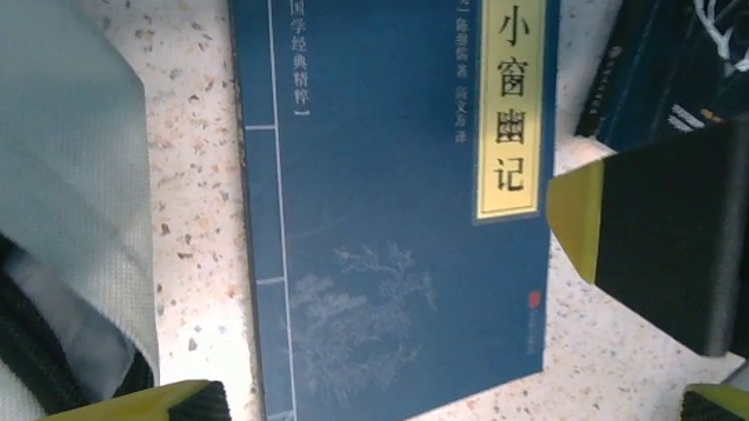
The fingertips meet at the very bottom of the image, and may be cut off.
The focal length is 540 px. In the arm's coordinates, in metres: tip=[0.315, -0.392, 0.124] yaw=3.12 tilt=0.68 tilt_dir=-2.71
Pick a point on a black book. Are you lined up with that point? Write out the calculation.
Black book: at (711, 13)
Spot straight below the gripper: (268, 270)
Offset right in the image: about 0.218 m
Offset up in the image: about 0.097 m
Image right, in the arm's axes = (cos(yaw), sin(yaw)) = (cos(3.12), sin(3.12)) = (-1.000, 0.022)
Image up, in the arm's axes = (-sin(yaw), cos(yaw)) = (-0.022, -1.000)
Move = offset right * image right + offset up * image up = 0.218 * (-1.000, 0.022) + 0.097 * (-0.022, -1.000) = (-0.220, -0.092) m
Goal = tip + move = (0.315, -0.392) + (-0.220, -0.092) = (0.095, -0.484) m
Distance to move = sqrt((-0.220)^2 + (-0.092)^2) = 0.238 m
Lined up (within 0.02 m)? 0.238 >= 0.02, so no
